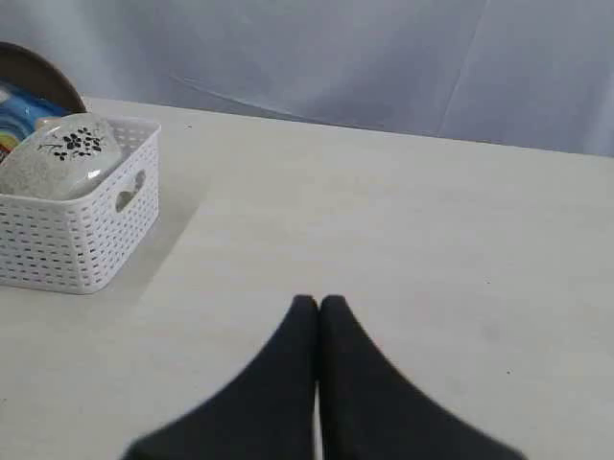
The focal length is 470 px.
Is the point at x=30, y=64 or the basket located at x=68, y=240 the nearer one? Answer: basket located at x=68, y=240
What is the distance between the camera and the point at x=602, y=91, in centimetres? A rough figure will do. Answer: 72
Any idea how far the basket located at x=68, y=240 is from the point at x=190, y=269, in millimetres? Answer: 97
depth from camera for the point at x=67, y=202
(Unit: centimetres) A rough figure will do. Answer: 31
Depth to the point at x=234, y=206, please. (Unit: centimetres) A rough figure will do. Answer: 47
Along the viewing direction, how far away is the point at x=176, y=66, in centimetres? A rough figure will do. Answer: 77
